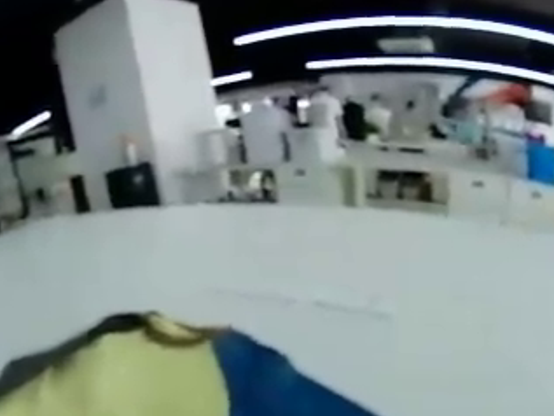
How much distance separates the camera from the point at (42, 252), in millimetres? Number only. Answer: 1011
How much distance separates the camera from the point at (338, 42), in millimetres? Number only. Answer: 6145
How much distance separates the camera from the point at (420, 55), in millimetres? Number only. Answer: 5868
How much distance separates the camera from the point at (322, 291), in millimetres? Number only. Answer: 555
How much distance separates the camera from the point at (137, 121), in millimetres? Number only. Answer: 2866
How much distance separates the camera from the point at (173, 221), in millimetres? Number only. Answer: 1131
